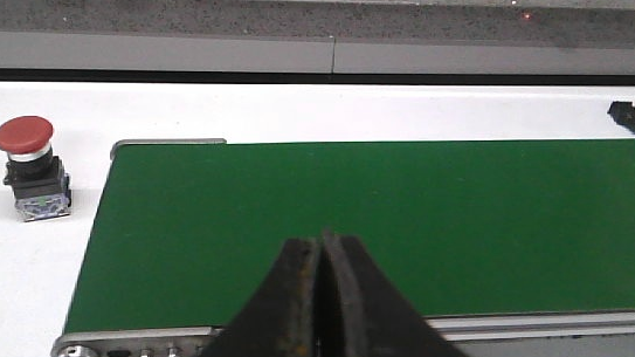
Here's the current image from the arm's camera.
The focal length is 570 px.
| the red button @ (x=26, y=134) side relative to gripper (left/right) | left |
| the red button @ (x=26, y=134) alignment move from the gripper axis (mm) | 199 to the left, 64 down |
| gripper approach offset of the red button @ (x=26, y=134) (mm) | 289 |
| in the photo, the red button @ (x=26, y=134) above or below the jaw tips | above |
